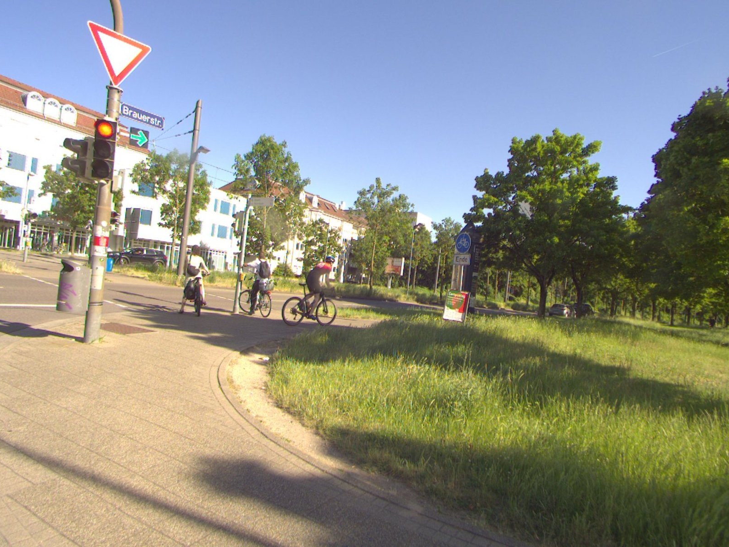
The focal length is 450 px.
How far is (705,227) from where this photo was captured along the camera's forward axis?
13645 millimetres

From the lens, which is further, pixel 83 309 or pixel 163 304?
pixel 163 304

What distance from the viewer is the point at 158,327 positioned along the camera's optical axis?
354 inches

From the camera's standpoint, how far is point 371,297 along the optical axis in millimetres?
32352

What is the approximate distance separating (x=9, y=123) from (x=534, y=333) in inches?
2205

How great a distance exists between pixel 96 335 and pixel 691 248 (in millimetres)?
18268

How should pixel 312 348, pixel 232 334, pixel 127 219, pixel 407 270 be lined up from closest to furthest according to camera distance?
pixel 312 348
pixel 232 334
pixel 127 219
pixel 407 270

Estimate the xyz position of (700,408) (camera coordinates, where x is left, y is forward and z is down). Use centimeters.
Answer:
(-483, 625, 186)

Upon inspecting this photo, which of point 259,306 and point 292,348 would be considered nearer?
point 292,348

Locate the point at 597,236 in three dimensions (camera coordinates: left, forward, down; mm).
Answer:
(-11649, 22134, -1787)

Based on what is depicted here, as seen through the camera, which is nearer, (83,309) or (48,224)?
(83,309)

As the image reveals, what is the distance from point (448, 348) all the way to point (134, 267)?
2548 centimetres

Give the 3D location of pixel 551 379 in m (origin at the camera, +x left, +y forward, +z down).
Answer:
(-2.78, 6.54, 1.51)

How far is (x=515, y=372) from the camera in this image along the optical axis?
7.21m

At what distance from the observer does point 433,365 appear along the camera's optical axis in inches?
263

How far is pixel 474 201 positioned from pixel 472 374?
20976mm

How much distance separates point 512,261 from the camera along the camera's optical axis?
29.3 m

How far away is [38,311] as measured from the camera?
9379 millimetres

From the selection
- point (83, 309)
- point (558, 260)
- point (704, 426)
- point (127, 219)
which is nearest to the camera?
point (704, 426)

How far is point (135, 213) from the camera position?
45164mm

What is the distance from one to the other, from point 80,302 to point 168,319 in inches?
159

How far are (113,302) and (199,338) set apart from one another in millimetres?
6009

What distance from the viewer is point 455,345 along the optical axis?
8754 millimetres
